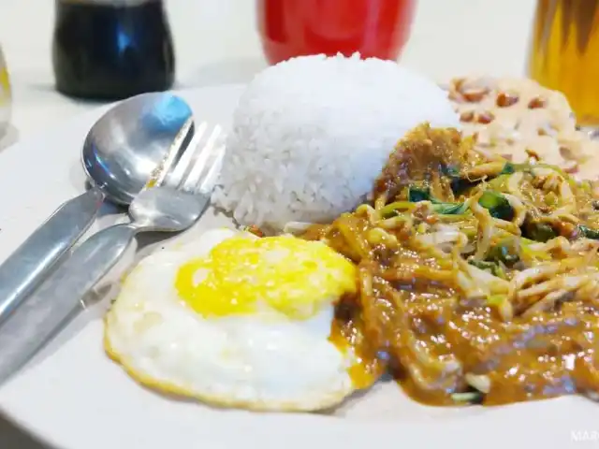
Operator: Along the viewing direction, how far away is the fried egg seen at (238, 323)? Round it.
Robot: It's roughly 36 cm from the lens.
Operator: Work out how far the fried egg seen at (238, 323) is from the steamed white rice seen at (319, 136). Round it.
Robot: My estimate is 13 cm.
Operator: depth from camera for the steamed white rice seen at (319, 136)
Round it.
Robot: It's roughly 46 cm from the lens.
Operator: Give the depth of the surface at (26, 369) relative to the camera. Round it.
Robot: It's roughly 34 cm from the lens.
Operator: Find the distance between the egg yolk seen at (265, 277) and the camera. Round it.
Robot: The egg yolk seen at (265, 277) sits about 37 cm away.
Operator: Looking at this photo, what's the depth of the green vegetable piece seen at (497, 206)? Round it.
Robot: Maybe 41 cm.
